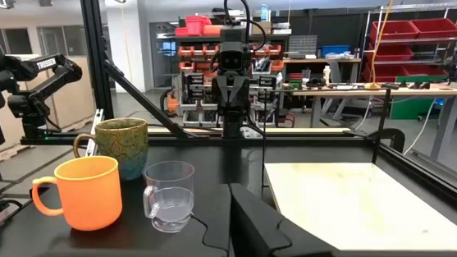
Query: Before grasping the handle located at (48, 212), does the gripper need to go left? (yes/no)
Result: yes
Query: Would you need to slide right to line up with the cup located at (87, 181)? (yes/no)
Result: no
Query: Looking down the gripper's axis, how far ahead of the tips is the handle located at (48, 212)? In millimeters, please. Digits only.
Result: 231
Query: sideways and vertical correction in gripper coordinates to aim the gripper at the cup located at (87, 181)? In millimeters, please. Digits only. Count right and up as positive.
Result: -165, -110
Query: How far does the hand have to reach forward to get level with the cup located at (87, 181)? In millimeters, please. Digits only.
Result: 216
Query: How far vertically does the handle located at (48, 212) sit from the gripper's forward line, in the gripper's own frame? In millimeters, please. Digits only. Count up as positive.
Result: -168
